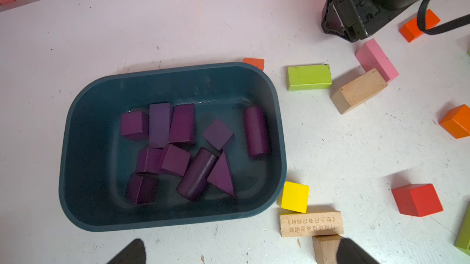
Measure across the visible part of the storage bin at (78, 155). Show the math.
True size: about 24.3 cm
Opposite edges: (61, 158), (283, 135)
Apparent size = sqrt((283 - 61)^2 + (158 - 135)^2) = 223 px
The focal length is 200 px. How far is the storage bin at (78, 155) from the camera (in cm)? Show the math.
Depth = focal length * true size / apparent size = 200 * 24.3 / 223 = 21.8 cm
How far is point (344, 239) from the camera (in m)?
0.091
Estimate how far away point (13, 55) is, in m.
0.329
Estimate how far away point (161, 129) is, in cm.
27.0
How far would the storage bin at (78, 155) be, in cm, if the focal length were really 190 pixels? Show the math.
Depth = focal length * true size / apparent size = 190 * 24.3 / 223 = 20.7 cm
